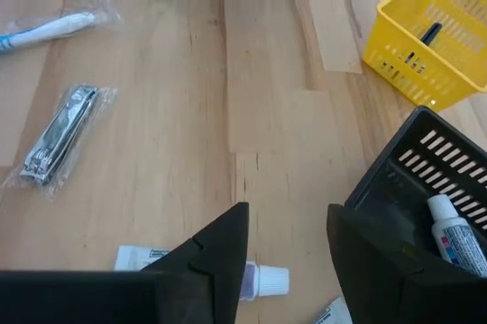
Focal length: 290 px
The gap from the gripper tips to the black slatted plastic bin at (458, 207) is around 18.9 cm.
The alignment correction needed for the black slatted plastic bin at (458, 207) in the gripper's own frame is 14.2 cm to the right and 5.9 cm down.
